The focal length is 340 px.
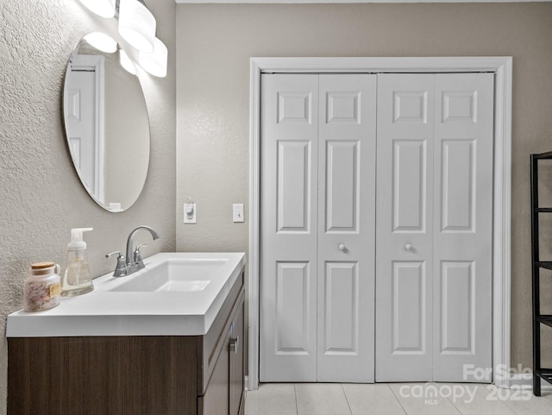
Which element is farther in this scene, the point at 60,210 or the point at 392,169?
the point at 392,169

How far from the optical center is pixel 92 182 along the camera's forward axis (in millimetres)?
1265

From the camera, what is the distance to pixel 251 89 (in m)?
2.17

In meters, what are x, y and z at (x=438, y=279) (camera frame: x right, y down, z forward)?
(1.05, 0.46, 2.21)

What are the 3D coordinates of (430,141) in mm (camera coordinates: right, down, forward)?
(992, -425, 2182)

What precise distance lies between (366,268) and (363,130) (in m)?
0.89

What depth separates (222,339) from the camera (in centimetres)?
113

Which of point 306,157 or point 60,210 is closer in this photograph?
point 60,210

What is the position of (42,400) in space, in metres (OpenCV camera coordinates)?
(-0.57, 0.47, 0.84)

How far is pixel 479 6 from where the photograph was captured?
7.16 feet

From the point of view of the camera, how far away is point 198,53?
2.21 metres

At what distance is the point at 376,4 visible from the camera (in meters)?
2.19

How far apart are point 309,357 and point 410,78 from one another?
1916mm

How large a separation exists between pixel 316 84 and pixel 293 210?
83 centimetres

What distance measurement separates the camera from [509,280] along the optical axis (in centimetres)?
215

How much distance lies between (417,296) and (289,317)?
33.2 inches

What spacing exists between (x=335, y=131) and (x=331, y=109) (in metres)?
0.15

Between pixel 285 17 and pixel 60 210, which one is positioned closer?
pixel 60 210

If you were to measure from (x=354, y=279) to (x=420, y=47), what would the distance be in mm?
1546

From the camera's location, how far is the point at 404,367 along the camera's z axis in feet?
7.25

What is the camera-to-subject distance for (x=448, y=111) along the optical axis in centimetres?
218
